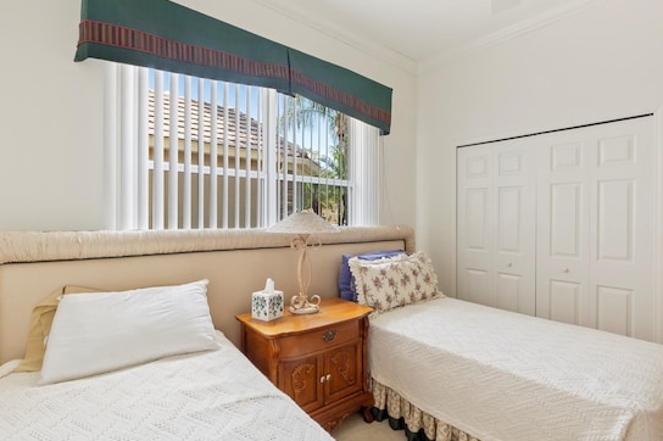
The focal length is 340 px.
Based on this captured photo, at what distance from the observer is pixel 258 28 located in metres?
2.39

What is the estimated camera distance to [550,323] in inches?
81.1

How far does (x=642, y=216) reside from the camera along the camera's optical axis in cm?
214

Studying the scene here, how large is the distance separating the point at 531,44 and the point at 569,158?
0.99m

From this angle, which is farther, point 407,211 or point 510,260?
point 407,211

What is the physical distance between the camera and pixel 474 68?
3.02 meters

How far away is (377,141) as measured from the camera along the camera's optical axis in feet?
10.4

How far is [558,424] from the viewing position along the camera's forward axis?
4.35ft

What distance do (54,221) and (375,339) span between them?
1814mm

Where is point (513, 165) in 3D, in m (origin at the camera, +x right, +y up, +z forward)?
(1.54, 0.47, 2.79)

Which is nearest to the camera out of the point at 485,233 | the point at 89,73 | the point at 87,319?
the point at 87,319

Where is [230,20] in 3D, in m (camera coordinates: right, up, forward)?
(-0.66, 1.32, 2.27)

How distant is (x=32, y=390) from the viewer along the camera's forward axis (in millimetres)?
1226

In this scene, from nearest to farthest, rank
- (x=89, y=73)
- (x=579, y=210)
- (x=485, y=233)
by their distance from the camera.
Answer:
1. (x=89, y=73)
2. (x=579, y=210)
3. (x=485, y=233)

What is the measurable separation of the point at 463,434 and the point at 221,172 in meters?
2.00

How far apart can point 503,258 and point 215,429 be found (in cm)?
264

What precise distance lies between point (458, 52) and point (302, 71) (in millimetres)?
1572

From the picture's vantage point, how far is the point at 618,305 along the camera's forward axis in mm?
2261

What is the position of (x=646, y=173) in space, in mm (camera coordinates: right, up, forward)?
(2074, 309, 2122)

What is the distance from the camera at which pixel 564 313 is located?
2.52 metres

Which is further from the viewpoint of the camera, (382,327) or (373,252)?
(373,252)

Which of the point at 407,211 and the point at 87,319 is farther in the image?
the point at 407,211

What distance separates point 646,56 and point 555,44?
61 cm
